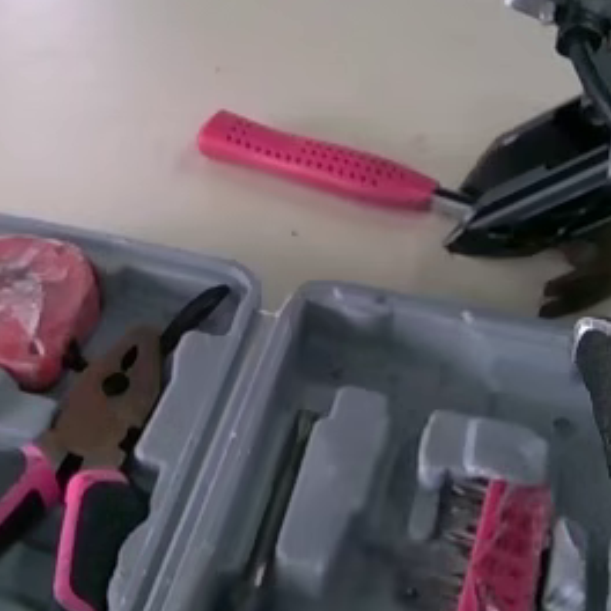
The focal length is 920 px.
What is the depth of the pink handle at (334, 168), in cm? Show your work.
Actual size ≈ 9.9 cm
Edges: (202, 129), (431, 197)
Size in pixels = √((431 - 202)² + (197 - 129)²) = 239 px
Depth = focal length × actual size / size in pixels = 920 × 9.9 / 239 = 38.1 cm
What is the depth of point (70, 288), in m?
0.307
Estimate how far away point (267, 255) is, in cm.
34.4
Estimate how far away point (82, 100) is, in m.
0.430
